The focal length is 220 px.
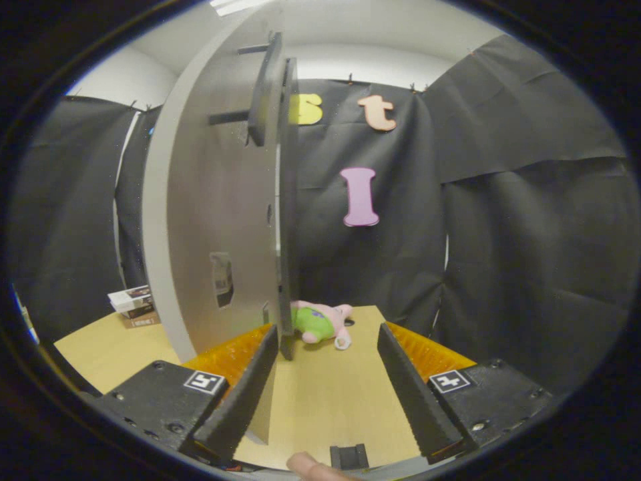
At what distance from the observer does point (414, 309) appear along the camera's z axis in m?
1.018

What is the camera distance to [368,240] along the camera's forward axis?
0.979 m

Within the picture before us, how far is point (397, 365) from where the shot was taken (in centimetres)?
9.9

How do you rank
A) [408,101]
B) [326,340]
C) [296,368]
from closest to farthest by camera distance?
[296,368]
[326,340]
[408,101]

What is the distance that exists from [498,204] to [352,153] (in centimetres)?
68.4

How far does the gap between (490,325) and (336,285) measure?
0.770m

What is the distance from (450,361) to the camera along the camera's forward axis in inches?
3.23

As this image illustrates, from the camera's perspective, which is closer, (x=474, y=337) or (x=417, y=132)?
(x=474, y=337)

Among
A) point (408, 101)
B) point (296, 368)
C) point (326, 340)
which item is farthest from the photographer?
point (408, 101)

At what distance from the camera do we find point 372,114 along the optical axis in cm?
87.9

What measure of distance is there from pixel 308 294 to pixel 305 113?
1065 mm

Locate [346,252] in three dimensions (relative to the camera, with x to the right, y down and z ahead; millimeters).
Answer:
(123, 62, 996)

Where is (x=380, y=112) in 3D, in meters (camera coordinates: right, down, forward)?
(0.300, -0.749, 0.874)

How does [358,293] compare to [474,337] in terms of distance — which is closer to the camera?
[474,337]

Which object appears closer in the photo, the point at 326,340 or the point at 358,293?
the point at 326,340

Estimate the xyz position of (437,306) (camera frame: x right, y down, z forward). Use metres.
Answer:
(0.623, 0.407, 0.977)

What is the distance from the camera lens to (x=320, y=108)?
893 millimetres

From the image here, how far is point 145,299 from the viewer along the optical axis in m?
0.594

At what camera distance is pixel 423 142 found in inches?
34.40

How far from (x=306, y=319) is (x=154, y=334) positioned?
1.870 feet

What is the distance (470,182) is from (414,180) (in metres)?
0.293

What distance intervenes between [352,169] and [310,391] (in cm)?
96.3

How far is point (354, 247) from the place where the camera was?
989 mm
